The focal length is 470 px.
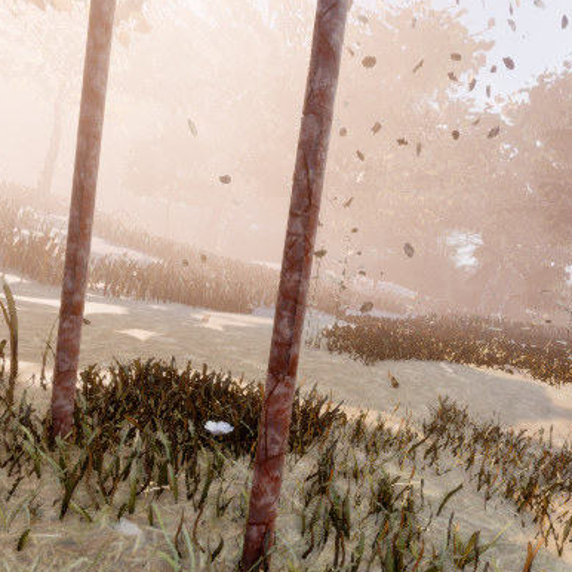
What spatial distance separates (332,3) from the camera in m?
2.45

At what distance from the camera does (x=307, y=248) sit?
247 cm

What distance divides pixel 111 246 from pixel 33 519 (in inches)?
1198

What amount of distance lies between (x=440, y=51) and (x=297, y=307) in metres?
60.5

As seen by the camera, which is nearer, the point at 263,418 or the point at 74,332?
the point at 263,418

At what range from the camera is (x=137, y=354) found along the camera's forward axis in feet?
27.9

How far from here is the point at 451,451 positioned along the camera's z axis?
19.1ft

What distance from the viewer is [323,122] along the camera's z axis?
246 centimetres

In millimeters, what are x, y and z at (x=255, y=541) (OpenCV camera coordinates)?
(-157, 1376, 2470)

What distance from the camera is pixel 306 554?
8.97 feet

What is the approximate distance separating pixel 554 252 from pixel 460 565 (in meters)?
75.0

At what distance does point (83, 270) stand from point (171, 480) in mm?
1718

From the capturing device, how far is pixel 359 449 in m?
4.88

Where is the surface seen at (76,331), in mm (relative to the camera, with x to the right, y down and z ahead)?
(-1576, 365, 3825)

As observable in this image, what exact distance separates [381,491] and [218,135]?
69.8m

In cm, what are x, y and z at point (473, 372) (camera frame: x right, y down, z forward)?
(482, 223, 1150)

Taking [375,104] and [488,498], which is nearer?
[488,498]

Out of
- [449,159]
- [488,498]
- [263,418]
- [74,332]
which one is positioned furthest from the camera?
[449,159]

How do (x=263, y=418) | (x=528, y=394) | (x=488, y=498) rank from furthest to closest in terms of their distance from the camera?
(x=528, y=394), (x=488, y=498), (x=263, y=418)

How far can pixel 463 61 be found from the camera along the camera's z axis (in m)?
59.9

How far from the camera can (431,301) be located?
7384 centimetres

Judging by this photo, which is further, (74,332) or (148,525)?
(74,332)

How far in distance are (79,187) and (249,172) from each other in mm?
46307
